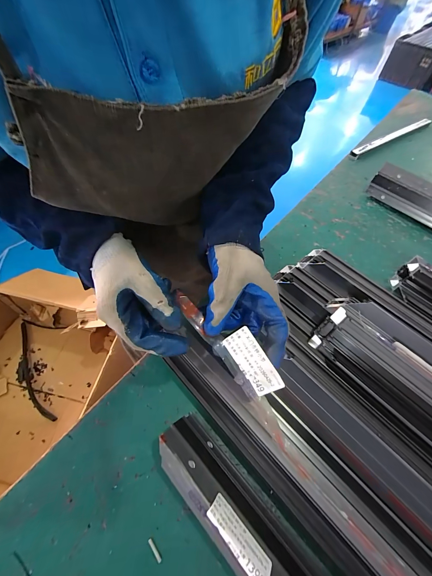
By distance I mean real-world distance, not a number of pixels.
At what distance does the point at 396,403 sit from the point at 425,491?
89 millimetres

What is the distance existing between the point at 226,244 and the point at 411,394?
0.976 feet

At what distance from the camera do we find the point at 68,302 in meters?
1.08

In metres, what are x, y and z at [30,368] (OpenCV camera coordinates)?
(-0.806, 0.351, 1.082)

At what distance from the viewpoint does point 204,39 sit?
15.9 cm

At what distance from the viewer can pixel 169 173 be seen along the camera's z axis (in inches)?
8.35

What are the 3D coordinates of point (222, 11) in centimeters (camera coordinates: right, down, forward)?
(0.4, -17.2, 15.5)

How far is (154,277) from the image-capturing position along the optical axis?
0.818ft

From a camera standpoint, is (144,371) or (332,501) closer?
(332,501)

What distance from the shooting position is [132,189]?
214 millimetres

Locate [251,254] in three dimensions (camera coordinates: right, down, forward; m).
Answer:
(0.036, -0.033, 0.249)

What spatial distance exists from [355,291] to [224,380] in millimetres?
284

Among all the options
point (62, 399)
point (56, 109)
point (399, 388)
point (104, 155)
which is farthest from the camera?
point (62, 399)

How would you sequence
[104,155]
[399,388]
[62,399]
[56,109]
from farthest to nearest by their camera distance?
[62,399] → [399,388] → [104,155] → [56,109]

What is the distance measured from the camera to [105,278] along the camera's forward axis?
24.1cm

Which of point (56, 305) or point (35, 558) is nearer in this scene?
point (35, 558)

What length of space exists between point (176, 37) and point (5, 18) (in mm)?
90

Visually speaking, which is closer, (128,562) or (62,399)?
(128,562)

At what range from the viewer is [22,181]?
253 mm

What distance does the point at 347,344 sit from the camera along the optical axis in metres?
0.34

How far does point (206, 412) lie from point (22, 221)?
325mm

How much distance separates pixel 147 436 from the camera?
0.32 m

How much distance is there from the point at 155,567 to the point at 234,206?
38.4 cm
